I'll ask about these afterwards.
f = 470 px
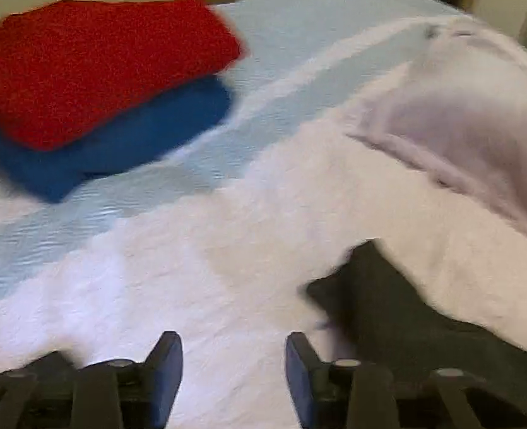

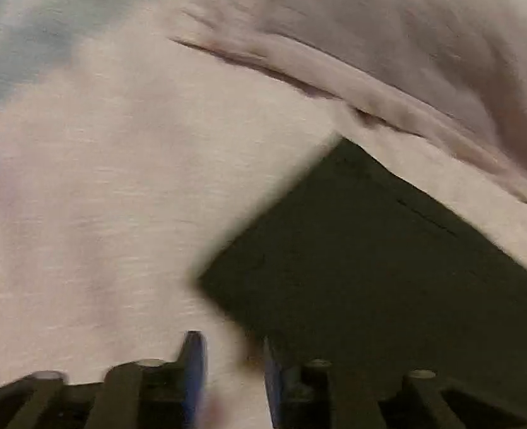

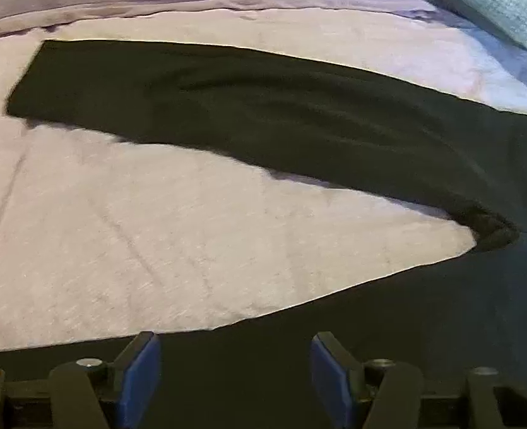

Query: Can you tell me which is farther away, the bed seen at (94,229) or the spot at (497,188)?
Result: the spot at (497,188)
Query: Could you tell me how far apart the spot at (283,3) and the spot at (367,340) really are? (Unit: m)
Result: 0.529 metres
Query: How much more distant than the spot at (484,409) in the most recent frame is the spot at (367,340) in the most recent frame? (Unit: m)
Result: 0.318 metres
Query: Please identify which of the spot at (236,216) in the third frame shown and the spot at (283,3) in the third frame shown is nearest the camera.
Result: the spot at (236,216) in the third frame shown
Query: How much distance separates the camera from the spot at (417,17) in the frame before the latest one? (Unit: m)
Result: 0.304 metres
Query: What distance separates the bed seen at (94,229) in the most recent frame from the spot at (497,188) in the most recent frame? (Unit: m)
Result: 0.454 metres
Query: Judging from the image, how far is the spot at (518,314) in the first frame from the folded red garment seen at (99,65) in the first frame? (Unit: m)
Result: 0.500 metres
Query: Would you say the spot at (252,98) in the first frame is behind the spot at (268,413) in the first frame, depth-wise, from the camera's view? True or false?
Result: true
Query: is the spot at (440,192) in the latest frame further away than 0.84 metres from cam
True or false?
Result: false
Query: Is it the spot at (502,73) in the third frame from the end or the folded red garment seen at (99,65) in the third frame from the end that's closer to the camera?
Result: the folded red garment seen at (99,65) in the third frame from the end
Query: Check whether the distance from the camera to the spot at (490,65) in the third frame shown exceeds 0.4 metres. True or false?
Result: true
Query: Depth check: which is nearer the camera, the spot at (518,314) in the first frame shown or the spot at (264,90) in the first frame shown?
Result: the spot at (518,314) in the first frame shown
